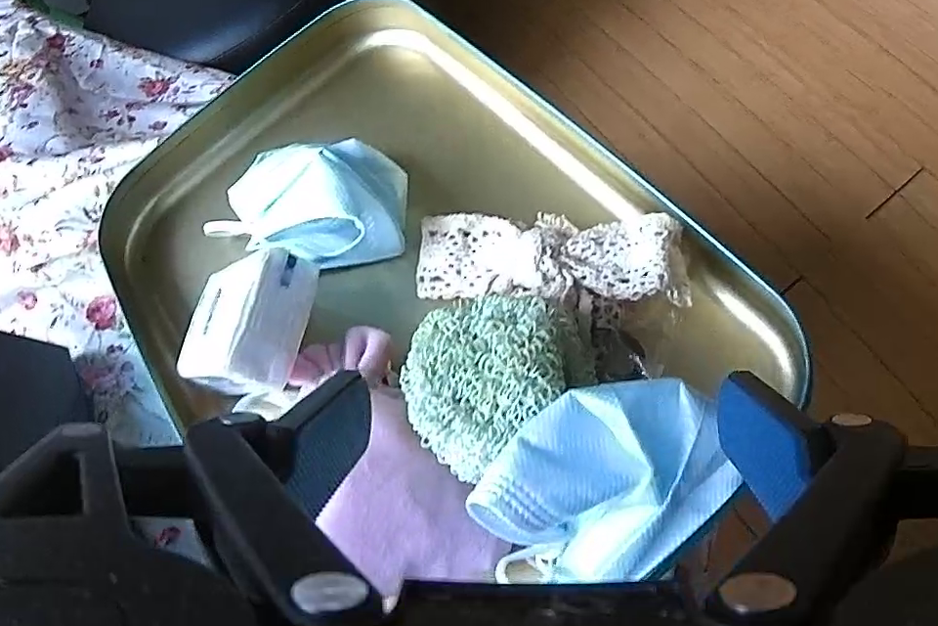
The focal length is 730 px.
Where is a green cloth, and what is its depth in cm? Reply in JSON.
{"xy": [489, 362], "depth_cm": 19.9}
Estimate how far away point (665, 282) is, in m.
0.241
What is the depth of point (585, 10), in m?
0.835
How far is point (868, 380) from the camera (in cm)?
56.0
